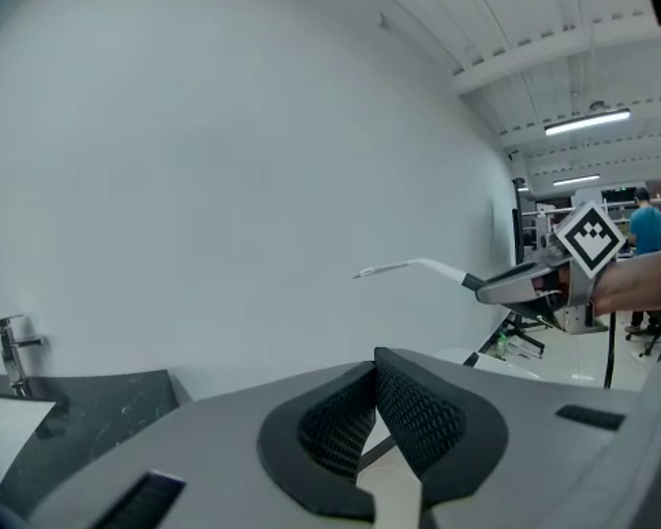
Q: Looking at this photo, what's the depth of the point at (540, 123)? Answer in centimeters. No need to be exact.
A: around 171 cm
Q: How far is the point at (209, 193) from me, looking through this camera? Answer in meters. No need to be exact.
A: around 0.53 m
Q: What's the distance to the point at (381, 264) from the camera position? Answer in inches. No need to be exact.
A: around 34 in
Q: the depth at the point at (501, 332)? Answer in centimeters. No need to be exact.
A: around 132 cm
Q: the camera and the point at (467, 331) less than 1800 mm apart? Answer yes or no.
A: yes
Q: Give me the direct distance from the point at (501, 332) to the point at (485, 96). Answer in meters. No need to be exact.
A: around 2.82 m
